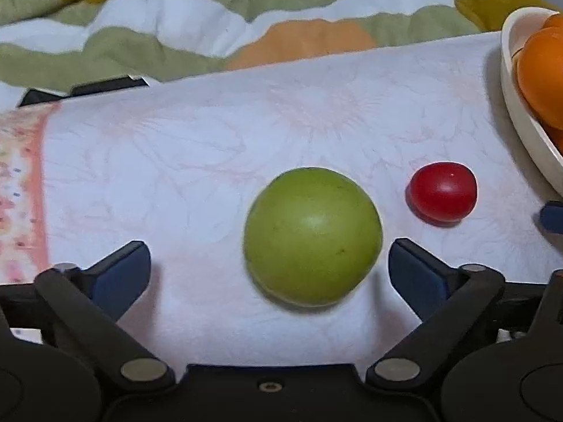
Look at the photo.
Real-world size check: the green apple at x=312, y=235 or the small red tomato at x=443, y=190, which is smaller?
the small red tomato
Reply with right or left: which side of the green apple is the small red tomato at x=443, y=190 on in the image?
right
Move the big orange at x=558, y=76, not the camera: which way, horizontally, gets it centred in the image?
left
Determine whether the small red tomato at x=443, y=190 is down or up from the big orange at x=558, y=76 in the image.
down
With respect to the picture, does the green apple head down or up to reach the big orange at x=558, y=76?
up
